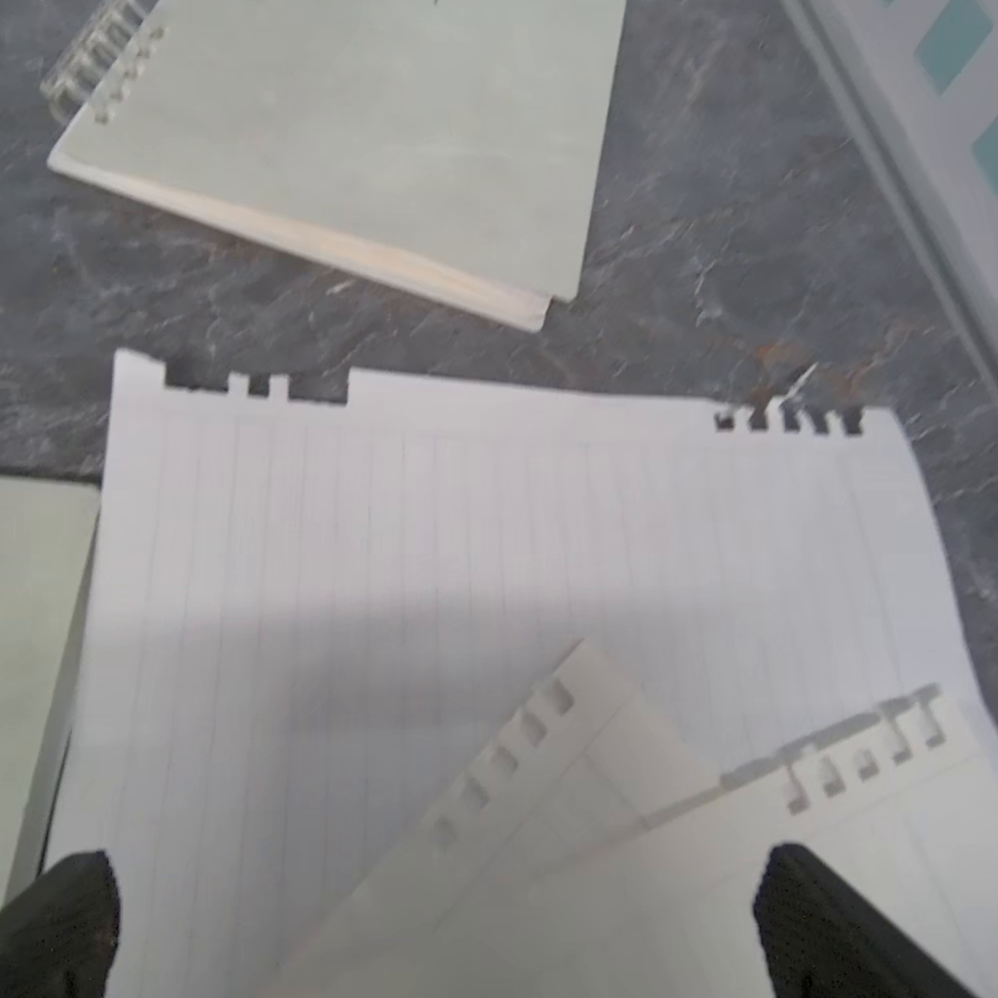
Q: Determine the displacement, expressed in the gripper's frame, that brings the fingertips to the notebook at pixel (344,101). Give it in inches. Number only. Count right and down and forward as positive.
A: -1.2, -4.1, 7.2
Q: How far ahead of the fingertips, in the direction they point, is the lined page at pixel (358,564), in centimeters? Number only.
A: 7.5
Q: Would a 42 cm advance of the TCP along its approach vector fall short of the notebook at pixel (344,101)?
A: nope
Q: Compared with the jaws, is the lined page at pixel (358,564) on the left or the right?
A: left
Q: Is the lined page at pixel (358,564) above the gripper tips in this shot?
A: yep
